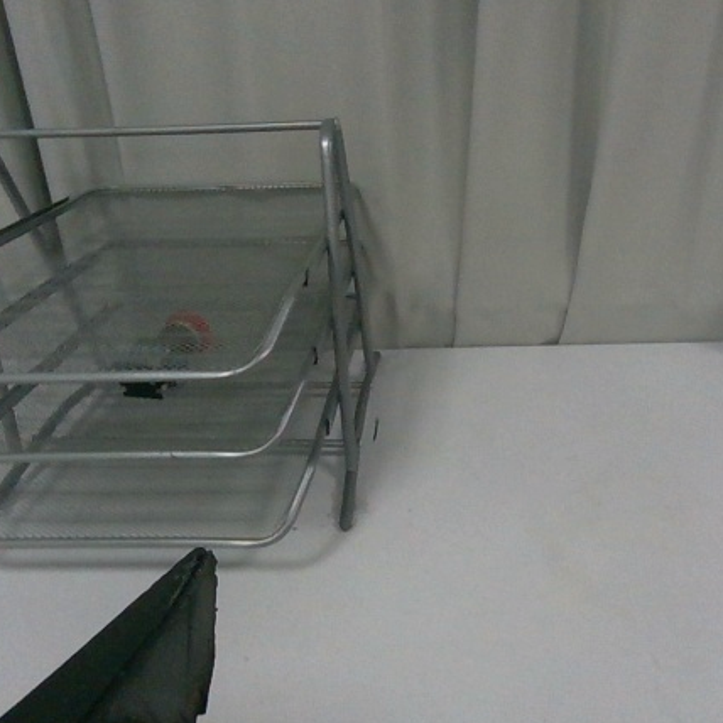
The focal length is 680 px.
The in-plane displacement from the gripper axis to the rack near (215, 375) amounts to 11.5 cm left and 10.3 cm down.
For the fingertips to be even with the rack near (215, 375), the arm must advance 25.0 cm.
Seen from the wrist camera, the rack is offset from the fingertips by 11.5 cm left.
